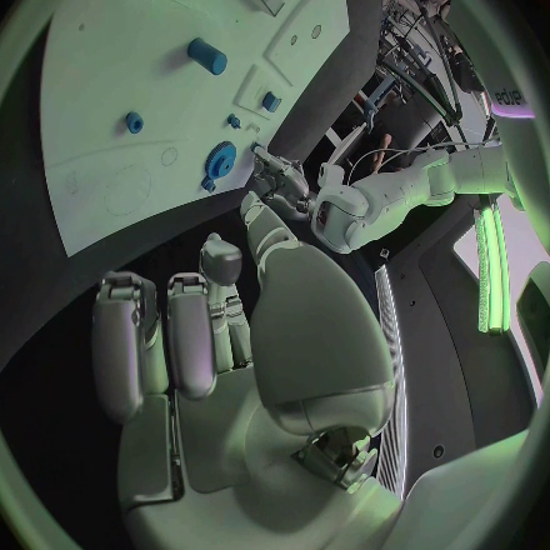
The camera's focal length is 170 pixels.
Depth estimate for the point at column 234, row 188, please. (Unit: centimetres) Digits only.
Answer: 37.0
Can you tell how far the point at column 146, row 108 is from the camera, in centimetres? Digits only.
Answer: 8.7
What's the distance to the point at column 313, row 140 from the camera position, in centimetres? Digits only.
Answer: 55.7
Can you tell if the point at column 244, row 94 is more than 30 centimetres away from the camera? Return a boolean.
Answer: False
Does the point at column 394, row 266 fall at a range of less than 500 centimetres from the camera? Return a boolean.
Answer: True
